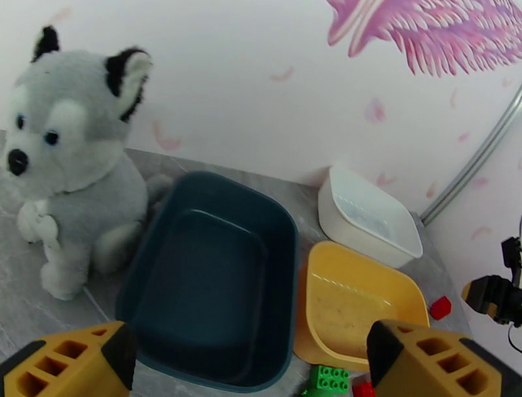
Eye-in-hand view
When listing objects in order starting from the image's right edge, does the green square brick at x=325, y=378 come after or before the gripper?
before
Sliding the camera sideways to centre the yellow tub at x=348, y=291, which way should it move, right or left?
right
Would the yellow tub at x=348, y=291 appear on the right or left if this photo were shown mirrored?
left
